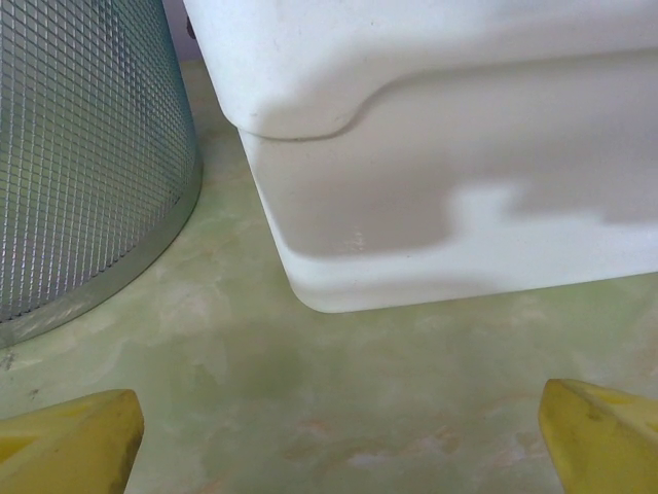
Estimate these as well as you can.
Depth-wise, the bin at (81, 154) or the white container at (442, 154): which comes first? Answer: white container
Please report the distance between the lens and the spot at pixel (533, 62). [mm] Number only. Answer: 88
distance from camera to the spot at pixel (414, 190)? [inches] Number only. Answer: 4.7
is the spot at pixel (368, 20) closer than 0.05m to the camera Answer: nope
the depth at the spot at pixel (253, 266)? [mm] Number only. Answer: 207
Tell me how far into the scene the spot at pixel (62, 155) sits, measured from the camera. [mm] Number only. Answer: 152
